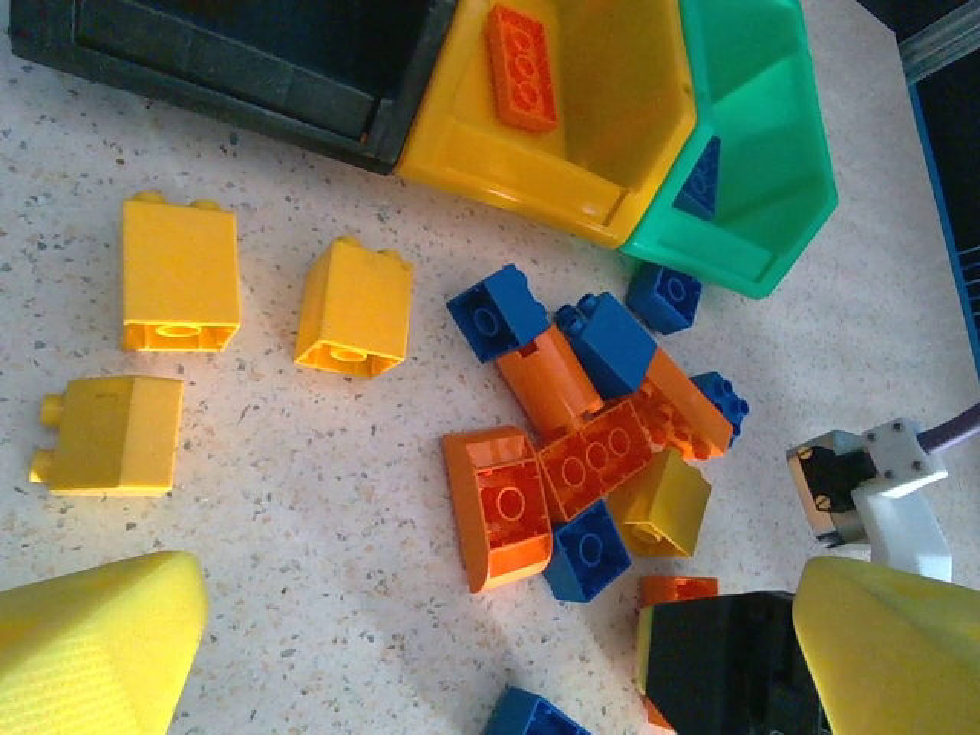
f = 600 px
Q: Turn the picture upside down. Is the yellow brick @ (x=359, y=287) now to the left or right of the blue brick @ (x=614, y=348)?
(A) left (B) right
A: (B)
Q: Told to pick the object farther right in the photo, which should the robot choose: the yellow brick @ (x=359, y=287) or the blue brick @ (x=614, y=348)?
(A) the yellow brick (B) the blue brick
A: (B)
